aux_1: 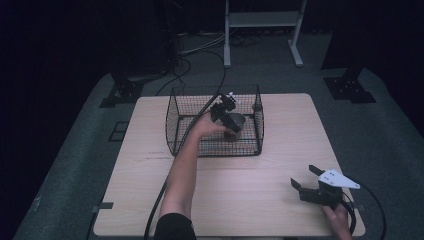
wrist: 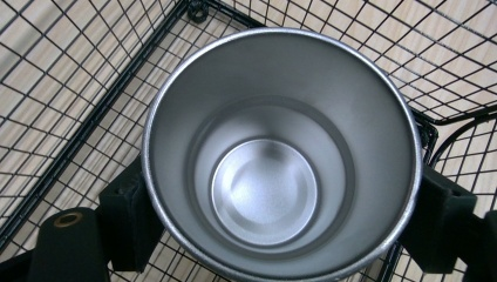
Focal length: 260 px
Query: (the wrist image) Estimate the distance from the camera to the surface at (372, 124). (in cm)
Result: 8.0 cm or so.
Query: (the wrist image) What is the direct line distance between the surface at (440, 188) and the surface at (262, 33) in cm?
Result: Roughly 6.3 cm in a straight line.
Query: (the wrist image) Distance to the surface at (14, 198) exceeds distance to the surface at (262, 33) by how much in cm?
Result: 7.3 cm farther.
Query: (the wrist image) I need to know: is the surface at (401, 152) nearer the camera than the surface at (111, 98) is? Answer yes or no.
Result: yes
